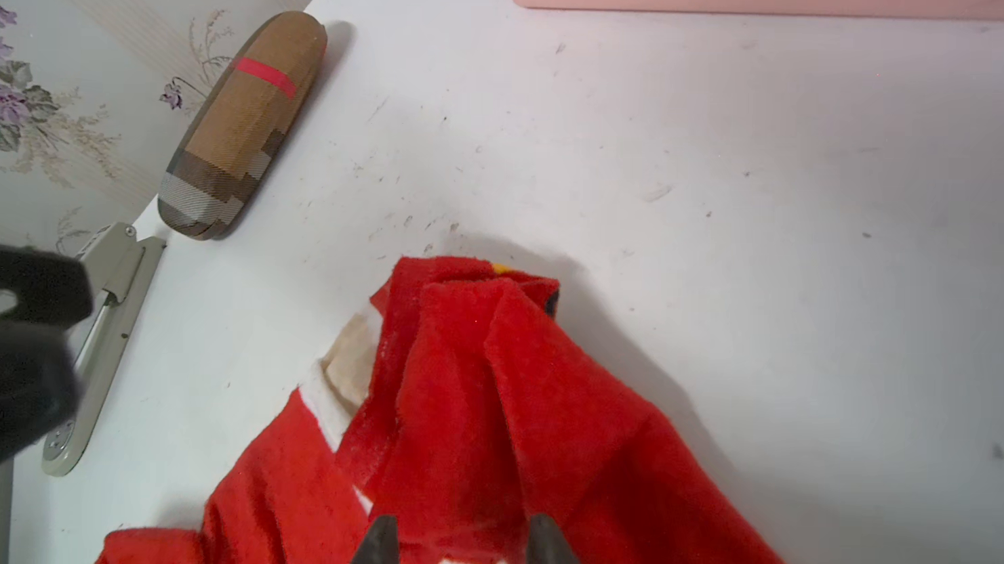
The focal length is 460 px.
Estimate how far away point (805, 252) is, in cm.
12.6
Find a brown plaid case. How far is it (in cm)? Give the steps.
Location: (226, 154)
Opposite edges: (180, 232), (306, 13)
Size in pixels = sqrt((306 - 180)**2 + (232 - 13)**2) = 253 px
True size ~ 15.6 cm
Depth = focal length * true size / size in pixels = 460 * 15.6 / 253 = 28.4 cm
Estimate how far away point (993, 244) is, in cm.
10.7
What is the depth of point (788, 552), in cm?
10.4
